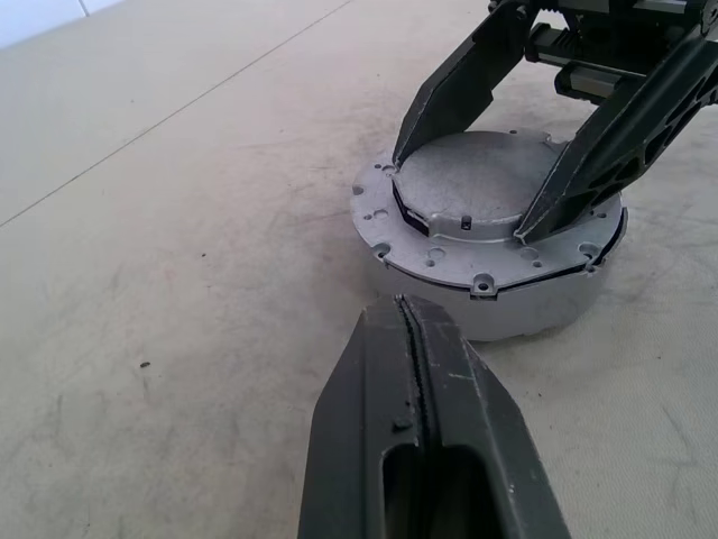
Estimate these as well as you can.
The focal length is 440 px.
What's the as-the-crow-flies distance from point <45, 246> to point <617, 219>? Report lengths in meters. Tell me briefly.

A straight line from point <45, 246> to point <617, 219> would be 0.241 meters long.

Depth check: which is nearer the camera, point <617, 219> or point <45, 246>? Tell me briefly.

Of point <617, 219> and point <45, 246>, the one in front from the camera's view is point <617, 219>.

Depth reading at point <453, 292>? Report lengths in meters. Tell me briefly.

The camera is separated from point <453, 292> by 0.127 meters.

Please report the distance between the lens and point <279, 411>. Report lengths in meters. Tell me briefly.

From the viewpoint of this photo, point <279, 411> is 0.134 meters away.

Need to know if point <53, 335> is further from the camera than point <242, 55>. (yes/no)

no

